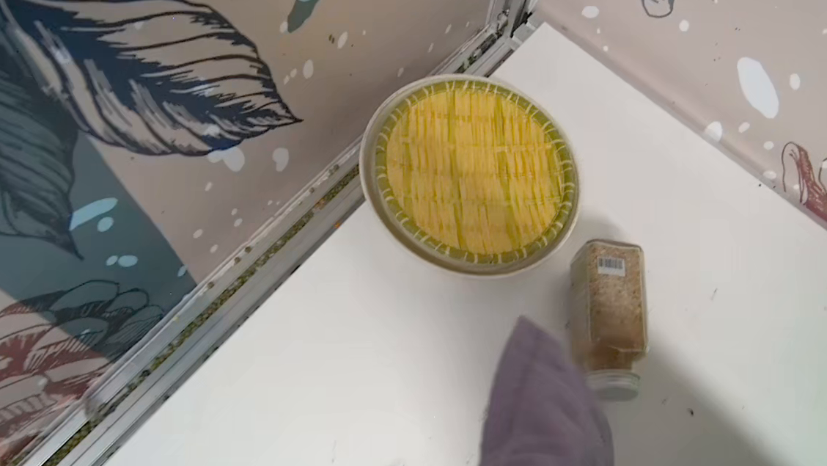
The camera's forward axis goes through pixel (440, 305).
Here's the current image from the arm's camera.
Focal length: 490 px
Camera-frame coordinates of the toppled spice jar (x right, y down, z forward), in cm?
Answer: (12.9, 0.8, 37.7)
